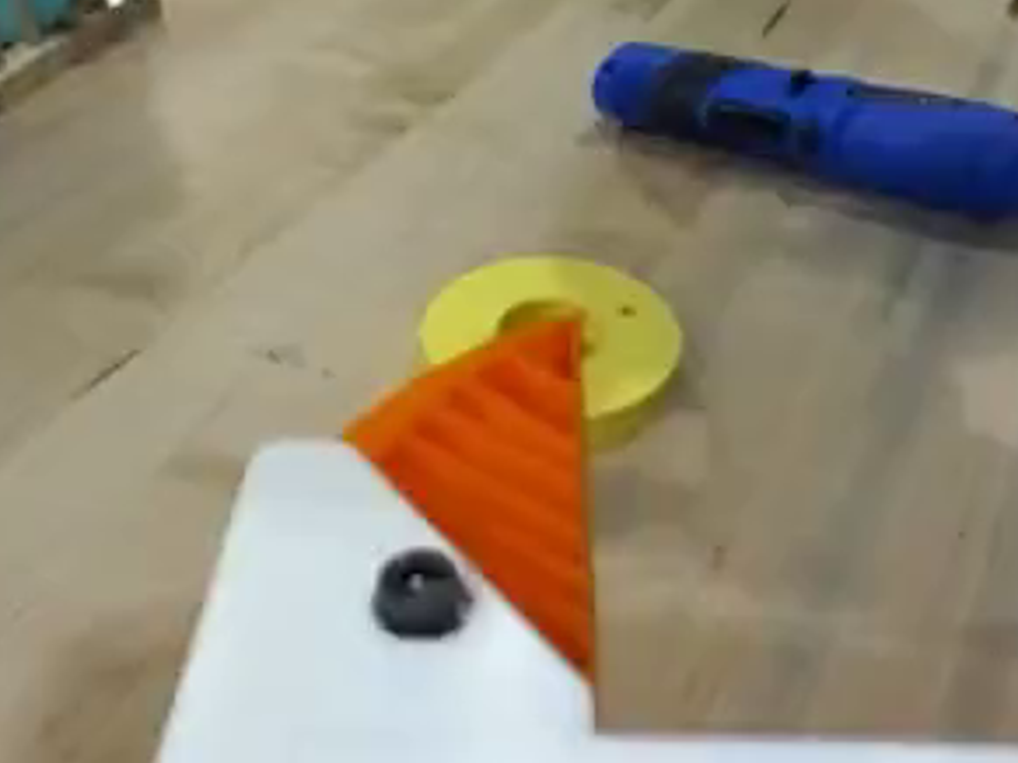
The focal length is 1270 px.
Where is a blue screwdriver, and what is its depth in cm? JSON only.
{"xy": [932, 152], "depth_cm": 51.4}
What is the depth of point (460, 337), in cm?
42.6
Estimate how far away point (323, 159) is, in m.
0.546
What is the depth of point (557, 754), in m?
0.104
